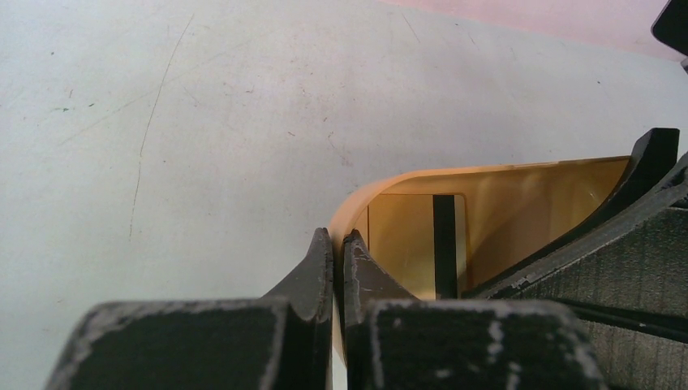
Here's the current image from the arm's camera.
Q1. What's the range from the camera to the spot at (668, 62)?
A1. 20.0 inches

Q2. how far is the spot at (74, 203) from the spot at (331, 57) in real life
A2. 10.7 inches

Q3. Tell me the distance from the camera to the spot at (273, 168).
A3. 11.6 inches

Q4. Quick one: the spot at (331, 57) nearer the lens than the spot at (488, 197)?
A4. no

